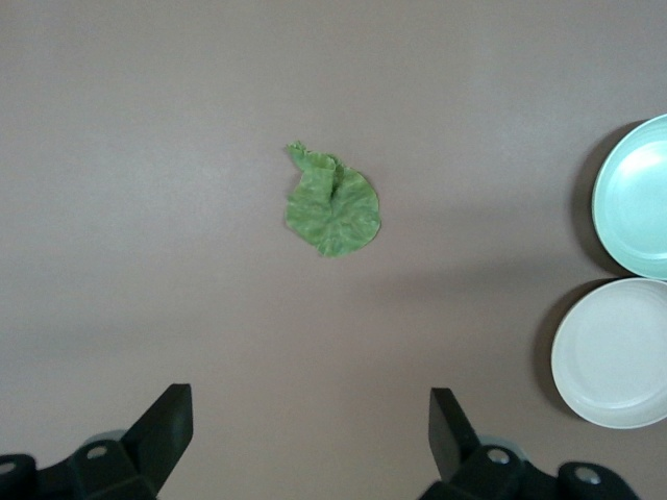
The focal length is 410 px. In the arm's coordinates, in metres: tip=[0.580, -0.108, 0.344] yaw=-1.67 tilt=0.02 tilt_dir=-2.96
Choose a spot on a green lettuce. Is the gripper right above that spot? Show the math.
Green lettuce: at (334, 204)
Where the gripper would land: (327, 274)
Offset right in the picture ~ 0.012 m
Offset up in the picture ~ 0.086 m
Picture right, in the arm's axes = (cos(yaw), sin(yaw)) = (cos(-1.67), sin(-1.67)) = (-0.099, -0.995)
Picture up, in the arm's axes = (-sin(yaw), cos(yaw)) = (0.995, -0.099)
Move = offset right * picture right + offset up * picture up = 0.012 * (-0.099, -0.995) + 0.086 * (0.995, -0.099) = (0.084, -0.020) m
New position = tip + move = (0.580, -0.108) + (0.084, -0.020) = (0.664, -0.128) m
Distance to move = sqrt(0.084**2 + (-0.020)**2) = 0.086 m
Lined up (within 0.02 m)? 0.086 >= 0.02, so no
